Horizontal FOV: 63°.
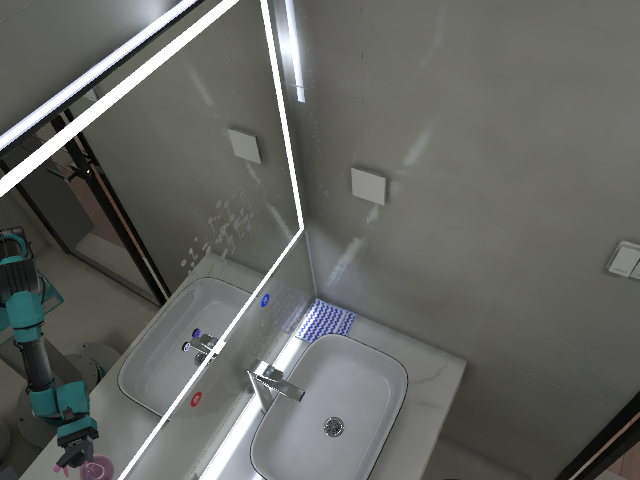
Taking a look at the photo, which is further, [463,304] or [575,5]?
[463,304]

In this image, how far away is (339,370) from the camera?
1.716 metres

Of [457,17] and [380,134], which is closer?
[457,17]

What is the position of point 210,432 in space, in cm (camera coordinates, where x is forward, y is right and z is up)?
(152.1, -31.8, -55.9)

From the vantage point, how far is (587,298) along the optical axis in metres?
1.239

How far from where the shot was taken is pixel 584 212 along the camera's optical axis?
106.5 centimetres

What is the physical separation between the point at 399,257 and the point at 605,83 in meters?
0.749

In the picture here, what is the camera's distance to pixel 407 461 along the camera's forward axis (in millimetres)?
1547

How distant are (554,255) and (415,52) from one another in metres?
0.563

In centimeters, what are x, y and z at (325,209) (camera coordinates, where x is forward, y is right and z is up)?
(150.8, 1.6, 8.8)

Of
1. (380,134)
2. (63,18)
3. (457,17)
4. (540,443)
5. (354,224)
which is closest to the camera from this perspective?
(63,18)

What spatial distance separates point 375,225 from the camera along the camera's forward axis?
1.444m

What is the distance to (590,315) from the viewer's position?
1.277m

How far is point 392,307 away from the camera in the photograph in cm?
172.0

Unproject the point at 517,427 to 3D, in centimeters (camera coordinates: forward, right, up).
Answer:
(189.5, 71.5, -67.9)

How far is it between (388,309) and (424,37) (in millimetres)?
988

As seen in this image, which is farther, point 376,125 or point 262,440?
point 262,440

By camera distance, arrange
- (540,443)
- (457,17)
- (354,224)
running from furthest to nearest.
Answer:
(540,443)
(354,224)
(457,17)

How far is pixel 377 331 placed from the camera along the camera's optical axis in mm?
1826

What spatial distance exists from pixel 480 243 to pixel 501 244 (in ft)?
0.172

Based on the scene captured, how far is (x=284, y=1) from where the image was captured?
1056mm

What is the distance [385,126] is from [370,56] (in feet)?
0.554

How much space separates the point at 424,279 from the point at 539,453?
96.7 centimetres
